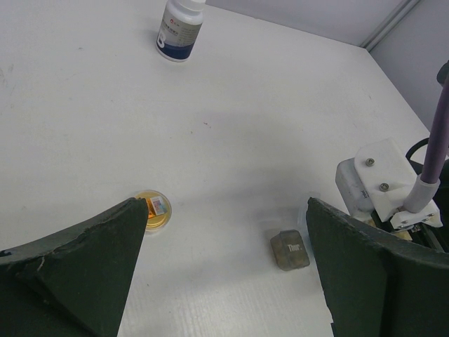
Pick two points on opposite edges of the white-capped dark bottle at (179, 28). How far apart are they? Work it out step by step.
Actual size ≈ 4.8 cm
Endpoints: (161, 23), (197, 33)
Size in the image = √((197 - 161)² + (33 - 23)²) = 37 px
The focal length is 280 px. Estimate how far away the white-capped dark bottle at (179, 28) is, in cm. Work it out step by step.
Depth = focal length × actual size / size in the image = 280 × 4.8 / 37 = 36.3 cm
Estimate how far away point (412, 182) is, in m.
0.17
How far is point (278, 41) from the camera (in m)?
0.57
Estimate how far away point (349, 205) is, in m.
0.20
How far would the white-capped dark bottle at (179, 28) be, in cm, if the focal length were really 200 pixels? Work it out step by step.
Depth = focal length × actual size / size in the image = 200 × 4.8 / 37 = 25.9 cm
